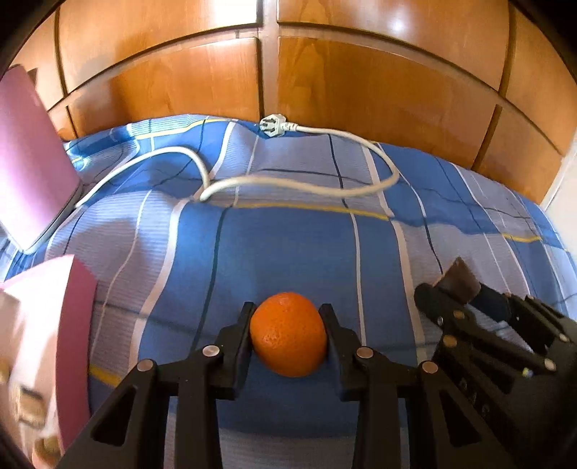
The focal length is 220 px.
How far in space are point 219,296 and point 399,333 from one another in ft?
0.372

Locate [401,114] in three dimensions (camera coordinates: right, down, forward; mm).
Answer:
(167, -198, 245)

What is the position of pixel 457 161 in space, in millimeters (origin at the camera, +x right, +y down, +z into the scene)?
(304, -161, 284)

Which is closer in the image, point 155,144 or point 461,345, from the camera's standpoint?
point 461,345

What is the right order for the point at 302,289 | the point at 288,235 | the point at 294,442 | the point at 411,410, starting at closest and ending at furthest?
the point at 411,410
the point at 294,442
the point at 302,289
the point at 288,235

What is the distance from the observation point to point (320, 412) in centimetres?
9.1

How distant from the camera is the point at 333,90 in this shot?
23.2 cm

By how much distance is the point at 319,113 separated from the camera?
0.260m

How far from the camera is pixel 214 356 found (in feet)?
0.237

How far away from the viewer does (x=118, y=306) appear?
0.381 feet

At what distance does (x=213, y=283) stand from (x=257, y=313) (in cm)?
5.1

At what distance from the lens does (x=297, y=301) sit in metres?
0.096

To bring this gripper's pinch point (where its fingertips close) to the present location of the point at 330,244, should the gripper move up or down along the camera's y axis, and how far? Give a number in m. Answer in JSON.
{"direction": "up", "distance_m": 0.040}

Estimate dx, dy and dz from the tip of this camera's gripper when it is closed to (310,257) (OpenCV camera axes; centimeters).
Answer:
(1.6, -3.1, 1.6)

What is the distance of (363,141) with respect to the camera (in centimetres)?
22.7

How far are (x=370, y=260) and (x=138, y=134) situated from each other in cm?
34.8

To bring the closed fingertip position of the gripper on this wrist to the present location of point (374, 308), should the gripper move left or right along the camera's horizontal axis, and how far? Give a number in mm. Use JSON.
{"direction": "right", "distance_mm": 56}

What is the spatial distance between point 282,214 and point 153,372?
0.133 meters

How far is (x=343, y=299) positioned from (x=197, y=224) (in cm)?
10.9

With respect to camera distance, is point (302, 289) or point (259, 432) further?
point (302, 289)

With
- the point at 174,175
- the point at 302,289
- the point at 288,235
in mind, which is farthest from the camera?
the point at 174,175

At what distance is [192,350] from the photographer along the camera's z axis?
107mm

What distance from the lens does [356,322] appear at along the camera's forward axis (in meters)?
0.123

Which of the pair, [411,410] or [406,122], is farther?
[406,122]

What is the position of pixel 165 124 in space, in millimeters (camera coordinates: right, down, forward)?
(-175, -184, 247)

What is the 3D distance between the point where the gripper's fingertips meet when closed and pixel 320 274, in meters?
0.031

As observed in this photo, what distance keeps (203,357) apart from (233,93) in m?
0.305
